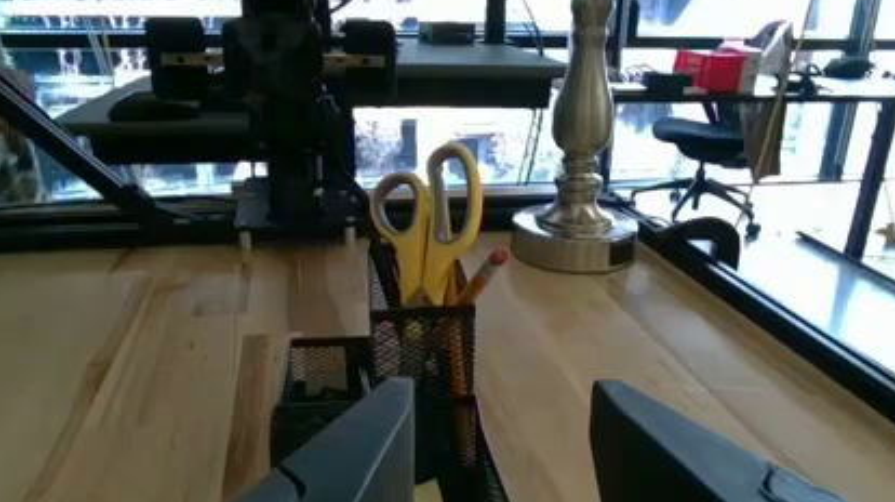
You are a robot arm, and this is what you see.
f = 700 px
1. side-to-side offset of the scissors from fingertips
2.5 centimetres to the left
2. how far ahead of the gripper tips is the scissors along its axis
about 29.4 centimetres
